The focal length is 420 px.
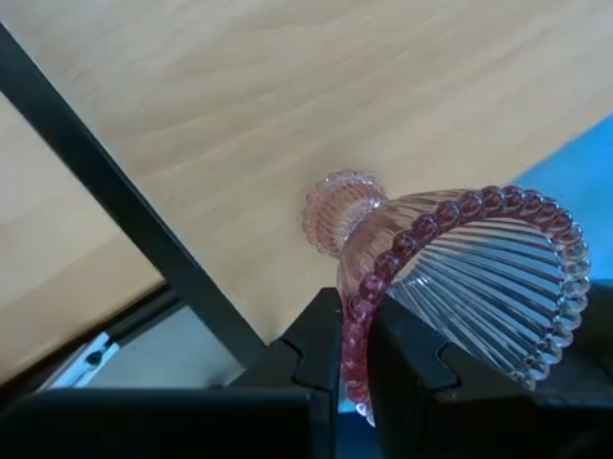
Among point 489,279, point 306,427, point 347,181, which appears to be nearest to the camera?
point 306,427

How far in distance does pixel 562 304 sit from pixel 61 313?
0.331 meters

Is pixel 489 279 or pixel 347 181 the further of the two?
pixel 347 181

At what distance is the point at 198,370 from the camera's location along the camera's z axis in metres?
0.358

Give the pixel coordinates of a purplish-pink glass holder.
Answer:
(460, 276)

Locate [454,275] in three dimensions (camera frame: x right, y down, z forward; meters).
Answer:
(0.046, 0.014, 0.130)

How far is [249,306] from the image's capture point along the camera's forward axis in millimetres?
188

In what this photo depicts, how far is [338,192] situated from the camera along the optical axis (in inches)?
6.47

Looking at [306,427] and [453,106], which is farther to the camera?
[453,106]

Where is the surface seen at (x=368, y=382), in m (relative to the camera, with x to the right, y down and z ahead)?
(0.013, 0.033, 0.090)

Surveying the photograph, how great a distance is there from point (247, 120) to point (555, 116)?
14.2cm

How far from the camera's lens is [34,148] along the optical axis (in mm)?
277

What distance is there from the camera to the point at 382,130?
17.5cm

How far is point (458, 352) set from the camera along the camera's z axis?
0.070 m

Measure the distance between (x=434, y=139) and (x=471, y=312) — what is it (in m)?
0.085

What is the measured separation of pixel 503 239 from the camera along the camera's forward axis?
0.391 feet

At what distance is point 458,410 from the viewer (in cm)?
4.9

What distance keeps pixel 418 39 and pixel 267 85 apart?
0.063 m
